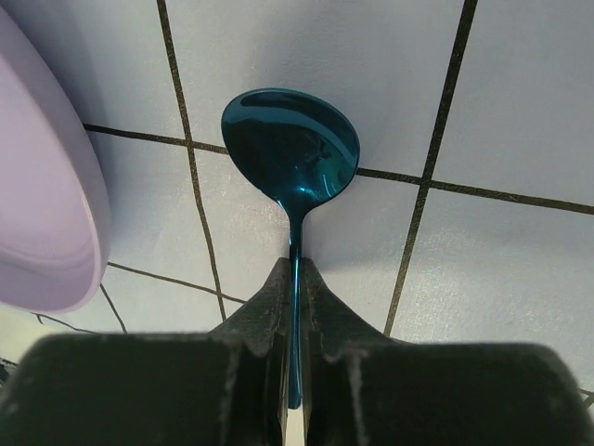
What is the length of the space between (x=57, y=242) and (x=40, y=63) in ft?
0.365

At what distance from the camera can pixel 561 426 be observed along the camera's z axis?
0.029 meters

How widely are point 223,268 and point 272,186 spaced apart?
0.207 ft

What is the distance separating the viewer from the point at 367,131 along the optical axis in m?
0.107

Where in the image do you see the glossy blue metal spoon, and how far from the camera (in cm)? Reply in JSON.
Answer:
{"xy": [290, 153], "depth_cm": 11.2}

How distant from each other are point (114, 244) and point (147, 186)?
0.053 m

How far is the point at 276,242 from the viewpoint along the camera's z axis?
147 mm

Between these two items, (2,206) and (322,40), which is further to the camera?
(2,206)

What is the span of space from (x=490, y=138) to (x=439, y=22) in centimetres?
3.3

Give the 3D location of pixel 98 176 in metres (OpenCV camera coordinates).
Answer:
(-0.074, -0.017, 0.132)

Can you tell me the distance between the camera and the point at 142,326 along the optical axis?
0.232 meters

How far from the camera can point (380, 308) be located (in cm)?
15.1

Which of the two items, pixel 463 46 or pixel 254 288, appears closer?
pixel 463 46

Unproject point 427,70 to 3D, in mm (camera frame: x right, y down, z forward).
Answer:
(33, -39, 92)

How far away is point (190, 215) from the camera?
15.3cm

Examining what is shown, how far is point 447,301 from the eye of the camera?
13.7 cm

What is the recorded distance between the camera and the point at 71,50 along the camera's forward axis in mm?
122

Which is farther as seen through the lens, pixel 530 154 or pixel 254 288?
pixel 254 288
